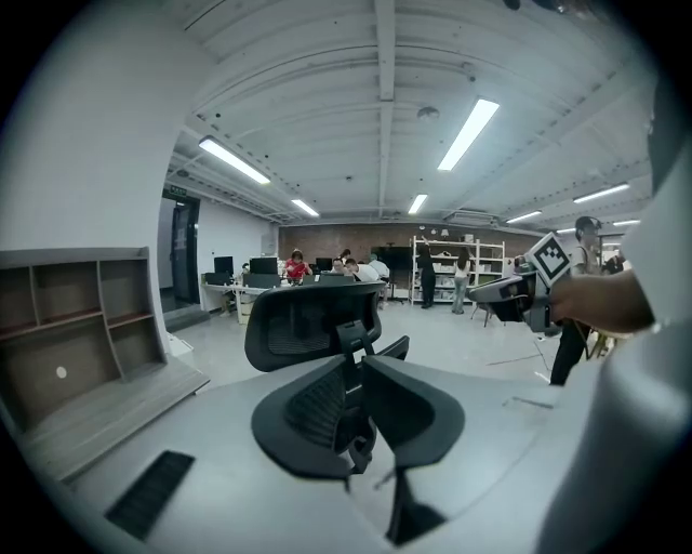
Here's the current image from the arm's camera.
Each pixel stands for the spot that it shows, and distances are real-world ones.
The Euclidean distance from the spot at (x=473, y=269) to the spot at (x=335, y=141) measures 4.82m.
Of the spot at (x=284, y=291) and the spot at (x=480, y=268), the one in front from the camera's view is the spot at (x=284, y=291).
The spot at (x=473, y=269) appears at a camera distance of 4.18m.
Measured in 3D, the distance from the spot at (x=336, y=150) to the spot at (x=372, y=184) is 1.30m.
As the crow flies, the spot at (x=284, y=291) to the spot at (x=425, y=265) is 4.45m.
